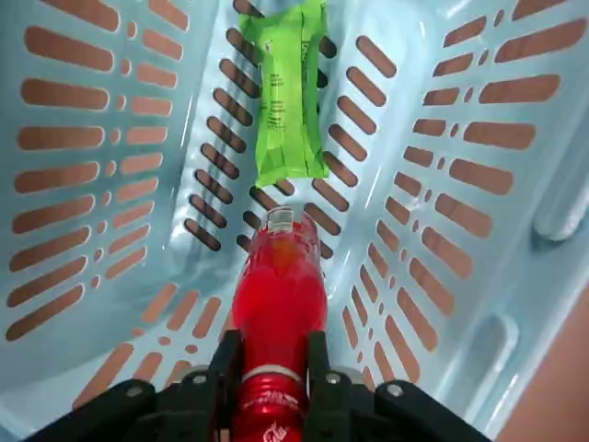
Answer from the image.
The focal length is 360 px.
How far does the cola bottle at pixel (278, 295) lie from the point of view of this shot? 0.156 metres
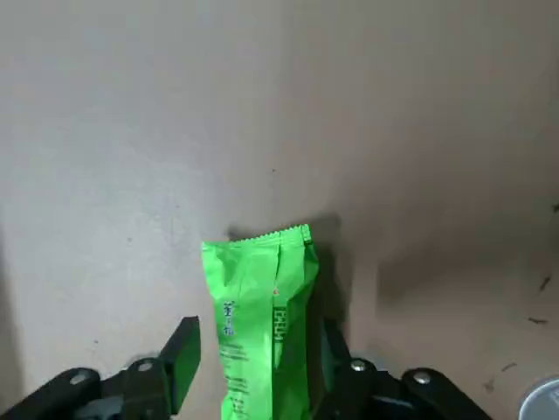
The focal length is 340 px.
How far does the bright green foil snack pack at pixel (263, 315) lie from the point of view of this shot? 0.151 metres
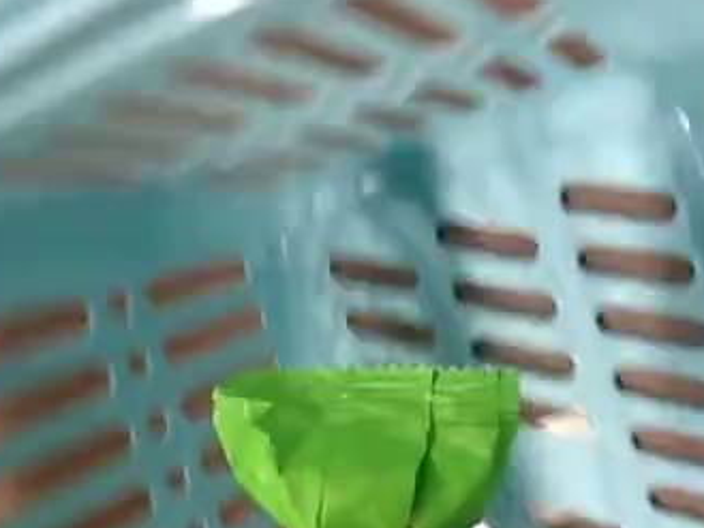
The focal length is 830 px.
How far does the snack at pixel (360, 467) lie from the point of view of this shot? 0.129 metres
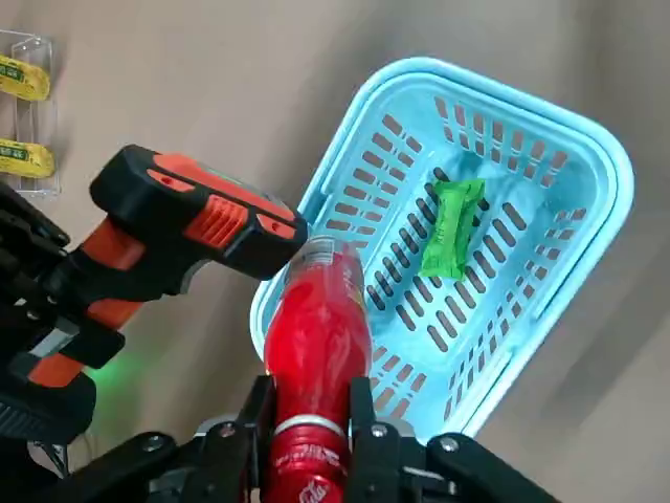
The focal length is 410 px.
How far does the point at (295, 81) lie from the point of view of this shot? 0.587 metres
